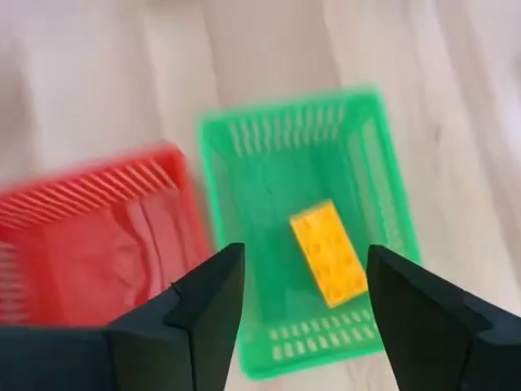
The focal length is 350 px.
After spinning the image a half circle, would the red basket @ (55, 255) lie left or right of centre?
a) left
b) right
b

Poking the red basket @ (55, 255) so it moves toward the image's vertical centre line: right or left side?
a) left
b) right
a

